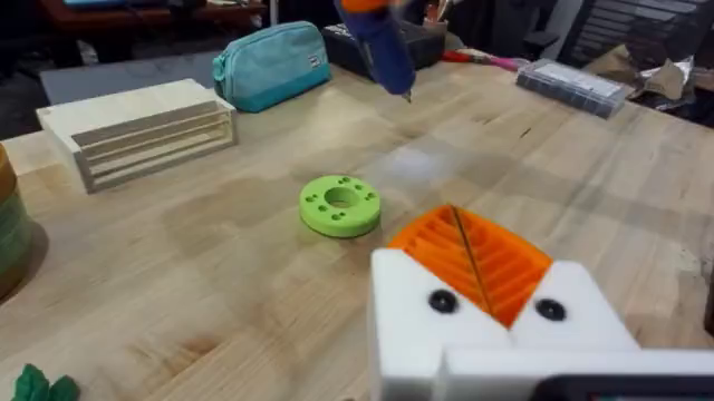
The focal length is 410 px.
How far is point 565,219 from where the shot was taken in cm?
48.6

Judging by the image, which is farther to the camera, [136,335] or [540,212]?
[540,212]

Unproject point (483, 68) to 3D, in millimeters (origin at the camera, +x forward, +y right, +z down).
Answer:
(897, 286, -301)

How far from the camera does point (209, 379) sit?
0.286 meters

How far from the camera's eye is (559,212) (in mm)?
497

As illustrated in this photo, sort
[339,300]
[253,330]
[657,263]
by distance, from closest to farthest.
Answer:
[253,330], [339,300], [657,263]

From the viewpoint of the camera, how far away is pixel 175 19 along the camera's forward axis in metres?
1.317

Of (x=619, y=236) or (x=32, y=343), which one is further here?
(x=619, y=236)

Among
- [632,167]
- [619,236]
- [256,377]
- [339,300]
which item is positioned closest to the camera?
[256,377]

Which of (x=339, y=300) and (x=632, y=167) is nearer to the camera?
(x=339, y=300)

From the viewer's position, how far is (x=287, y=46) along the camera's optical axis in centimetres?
64.0

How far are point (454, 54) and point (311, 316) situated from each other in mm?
763

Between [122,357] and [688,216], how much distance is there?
65.0 cm

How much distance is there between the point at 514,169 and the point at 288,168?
0.312m

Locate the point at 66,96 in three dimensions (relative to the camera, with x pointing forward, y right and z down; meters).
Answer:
(1.166, -0.826, -0.311)

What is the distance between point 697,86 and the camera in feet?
4.208

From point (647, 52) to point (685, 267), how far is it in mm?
1351

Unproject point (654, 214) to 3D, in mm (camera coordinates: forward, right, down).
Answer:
(520, 385, 13)

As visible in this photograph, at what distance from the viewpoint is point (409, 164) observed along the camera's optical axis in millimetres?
547

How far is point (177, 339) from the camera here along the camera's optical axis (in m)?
0.308

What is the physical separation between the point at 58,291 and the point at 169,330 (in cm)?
10.2

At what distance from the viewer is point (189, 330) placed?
0.314 meters

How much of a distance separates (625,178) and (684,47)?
1.162 m
